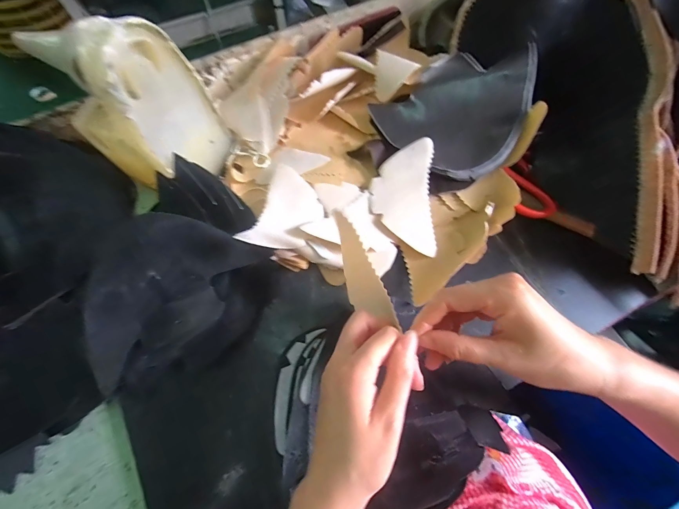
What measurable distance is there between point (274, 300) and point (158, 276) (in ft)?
0.425

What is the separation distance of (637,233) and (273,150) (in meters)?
0.425

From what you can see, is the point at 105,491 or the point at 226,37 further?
the point at 226,37

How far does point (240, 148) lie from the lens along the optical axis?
0.432m

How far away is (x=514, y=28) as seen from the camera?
37.4 centimetres

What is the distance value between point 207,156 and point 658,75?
0.523 meters

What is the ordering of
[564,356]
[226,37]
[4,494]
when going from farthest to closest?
[226,37], [4,494], [564,356]

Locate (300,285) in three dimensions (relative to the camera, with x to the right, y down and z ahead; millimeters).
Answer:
(-47, 37, 359)

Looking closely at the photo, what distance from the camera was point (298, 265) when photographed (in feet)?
1.141

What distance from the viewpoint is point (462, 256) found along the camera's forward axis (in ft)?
1.139

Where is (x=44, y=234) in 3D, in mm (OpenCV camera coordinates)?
(-352, -24, 360)

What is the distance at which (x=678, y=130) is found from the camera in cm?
31.5

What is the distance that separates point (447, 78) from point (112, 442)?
0.578 meters

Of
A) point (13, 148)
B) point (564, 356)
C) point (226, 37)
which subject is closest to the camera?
point (564, 356)

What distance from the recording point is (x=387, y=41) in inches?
16.34

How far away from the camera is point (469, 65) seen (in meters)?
0.387

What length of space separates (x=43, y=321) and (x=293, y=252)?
286 mm

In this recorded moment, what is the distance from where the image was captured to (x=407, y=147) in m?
0.383

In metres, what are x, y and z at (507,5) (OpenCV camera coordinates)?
(0.204, -0.303, 0.368)

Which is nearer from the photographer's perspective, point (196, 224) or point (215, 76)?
point (196, 224)

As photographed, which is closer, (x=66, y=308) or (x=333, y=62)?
(x=66, y=308)

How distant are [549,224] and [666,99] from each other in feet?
0.516

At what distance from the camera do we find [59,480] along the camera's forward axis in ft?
1.016
